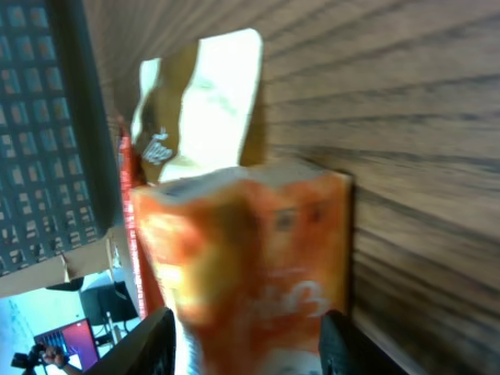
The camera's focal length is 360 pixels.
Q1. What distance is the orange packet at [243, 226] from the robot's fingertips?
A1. 0.031 metres.

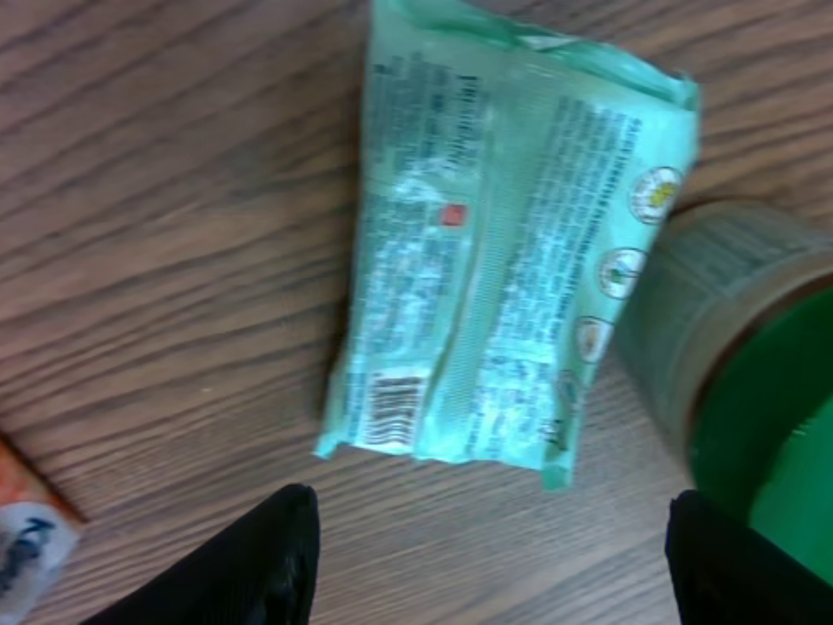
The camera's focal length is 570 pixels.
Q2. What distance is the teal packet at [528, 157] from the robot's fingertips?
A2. 0.071 metres.

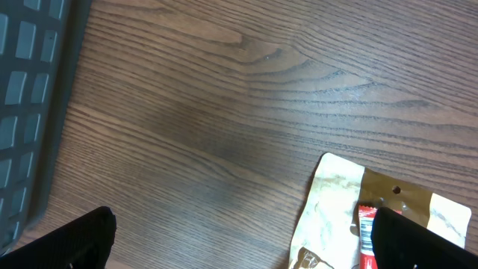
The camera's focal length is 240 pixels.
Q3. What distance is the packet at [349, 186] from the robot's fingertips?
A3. 0.183 metres.

